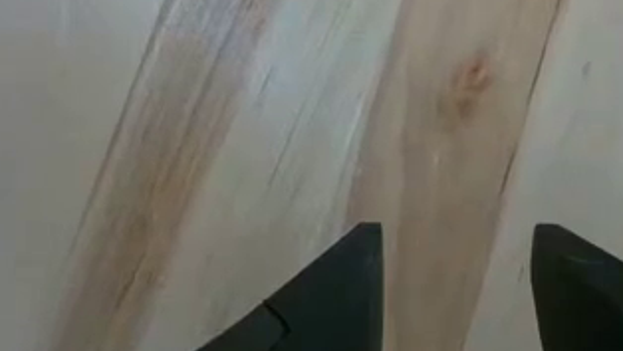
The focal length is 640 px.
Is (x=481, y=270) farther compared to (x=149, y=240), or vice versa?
(x=481, y=270)

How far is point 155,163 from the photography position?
12.4 cm

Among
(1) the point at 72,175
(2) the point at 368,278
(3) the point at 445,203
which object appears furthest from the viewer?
(3) the point at 445,203

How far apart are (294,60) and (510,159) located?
0.058 metres

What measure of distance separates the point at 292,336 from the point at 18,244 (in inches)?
2.73

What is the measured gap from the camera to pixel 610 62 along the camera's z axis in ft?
0.514

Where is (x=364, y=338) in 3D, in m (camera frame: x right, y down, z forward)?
(0.007, 0.021, 0.083)

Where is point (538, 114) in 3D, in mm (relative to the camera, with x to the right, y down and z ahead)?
(56, -15, 151)

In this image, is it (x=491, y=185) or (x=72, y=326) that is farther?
(x=491, y=185)

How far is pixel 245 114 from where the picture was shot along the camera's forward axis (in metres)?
0.128

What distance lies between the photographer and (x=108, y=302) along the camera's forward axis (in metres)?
0.125

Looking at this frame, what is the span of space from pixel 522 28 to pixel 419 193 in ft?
0.154

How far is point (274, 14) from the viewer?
128 millimetres

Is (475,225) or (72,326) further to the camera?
(475,225)

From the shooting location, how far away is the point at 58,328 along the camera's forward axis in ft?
0.403

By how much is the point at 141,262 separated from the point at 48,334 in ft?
0.063

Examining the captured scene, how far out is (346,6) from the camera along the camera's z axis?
13.2 centimetres

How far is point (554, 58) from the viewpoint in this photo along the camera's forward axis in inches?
5.93

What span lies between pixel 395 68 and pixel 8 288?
84 mm

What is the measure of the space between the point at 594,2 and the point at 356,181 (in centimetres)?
7.8

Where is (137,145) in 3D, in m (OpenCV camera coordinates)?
(-0.031, -0.006, 0.123)

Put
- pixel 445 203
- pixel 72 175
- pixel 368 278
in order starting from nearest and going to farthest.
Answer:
pixel 368 278 < pixel 72 175 < pixel 445 203

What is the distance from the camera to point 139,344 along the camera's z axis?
0.128 metres
